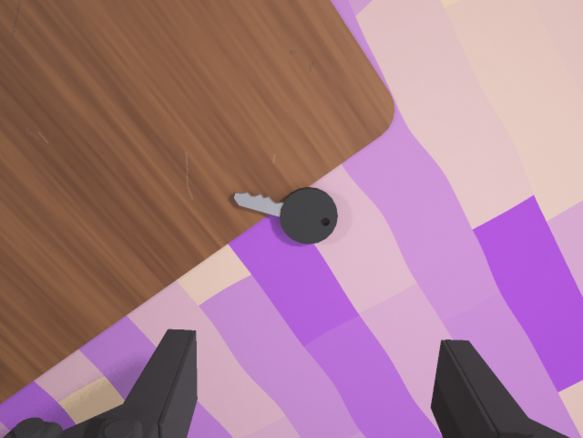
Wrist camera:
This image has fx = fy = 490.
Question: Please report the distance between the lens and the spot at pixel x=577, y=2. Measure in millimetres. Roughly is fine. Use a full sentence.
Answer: Looking through the camera, the spot at pixel x=577, y=2 is about 194 millimetres away.

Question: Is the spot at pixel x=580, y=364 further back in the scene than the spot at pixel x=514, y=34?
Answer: Yes

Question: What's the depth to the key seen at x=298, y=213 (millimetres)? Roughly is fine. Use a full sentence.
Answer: From the viewpoint of this photo, the key seen at x=298, y=213 is 217 millimetres away.

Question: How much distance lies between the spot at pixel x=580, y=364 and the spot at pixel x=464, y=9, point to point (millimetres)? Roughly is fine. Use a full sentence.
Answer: The spot at pixel x=580, y=364 and the spot at pixel x=464, y=9 are 185 millimetres apart.

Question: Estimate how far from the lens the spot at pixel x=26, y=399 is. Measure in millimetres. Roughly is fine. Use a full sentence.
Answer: The depth of the spot at pixel x=26, y=399 is 255 millimetres.

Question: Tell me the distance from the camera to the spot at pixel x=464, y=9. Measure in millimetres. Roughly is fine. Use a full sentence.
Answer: The spot at pixel x=464, y=9 is at a depth of 195 millimetres.

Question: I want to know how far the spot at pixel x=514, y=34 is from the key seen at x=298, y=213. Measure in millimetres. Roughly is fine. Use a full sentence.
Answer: The 3D distance between the spot at pixel x=514, y=34 and the key seen at x=298, y=213 comes to 115 millimetres.

